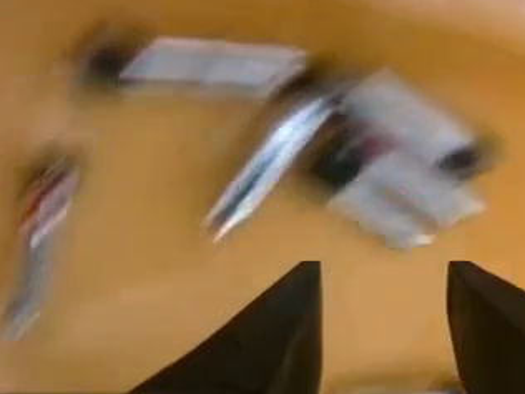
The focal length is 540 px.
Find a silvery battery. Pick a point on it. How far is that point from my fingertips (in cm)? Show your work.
Where the fingertips would meet: pixel (386, 287), depth ≈ 11.0 cm
Silvery battery: pixel (235, 68), depth ≈ 14.6 cm
Forward = object depth − fingertip depth = 14.6 − 11.0 = 3.6 cm
Right of the fingertips ≈ -3.8 cm
Down from the fingertips ≈ -5.3 cm
Total distance = √(forward² + right² + down²) = √(3.6² + (-3.8)² + (-5.3)²) = 7.4 cm
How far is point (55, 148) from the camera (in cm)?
13.3
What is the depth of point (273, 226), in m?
0.158
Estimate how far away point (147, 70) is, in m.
0.138
